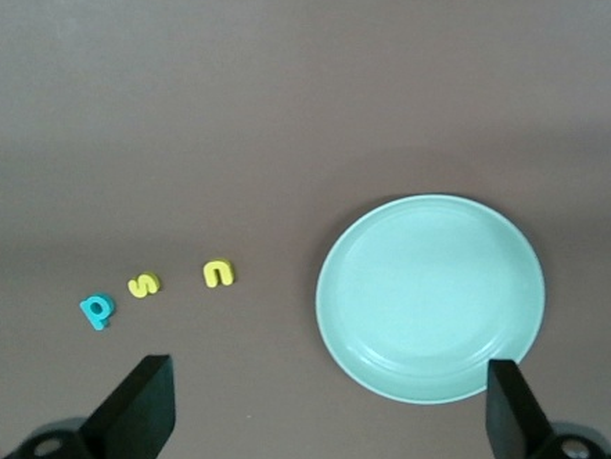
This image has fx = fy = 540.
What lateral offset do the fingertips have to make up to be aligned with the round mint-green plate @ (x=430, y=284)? Right by 67 mm.
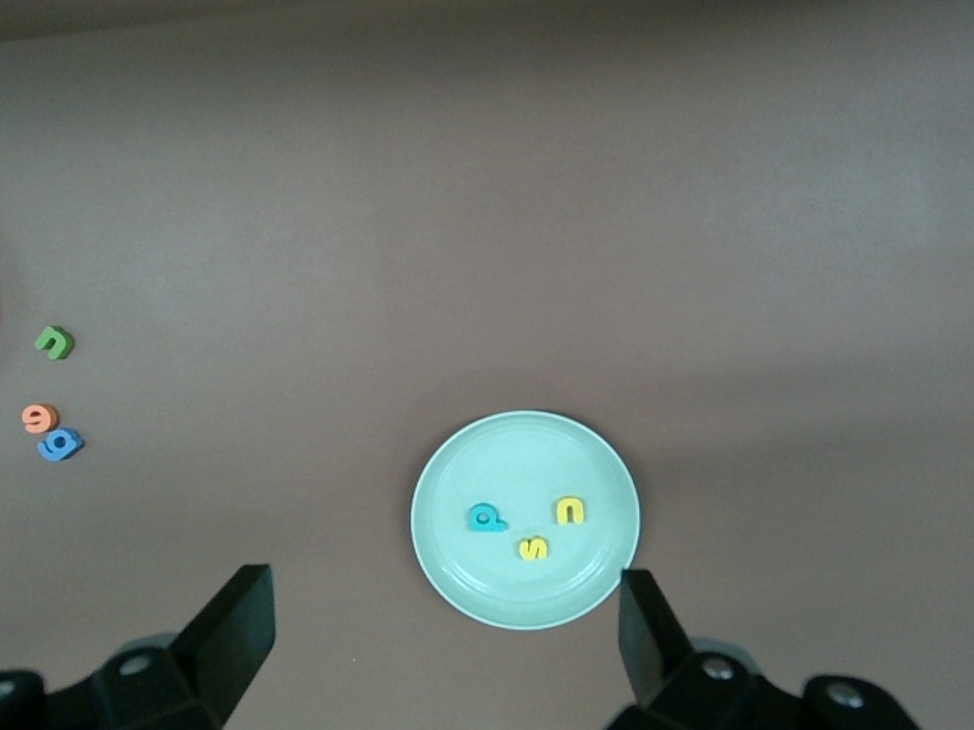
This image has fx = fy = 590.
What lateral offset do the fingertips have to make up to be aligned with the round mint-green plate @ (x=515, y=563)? Right by 36 mm.
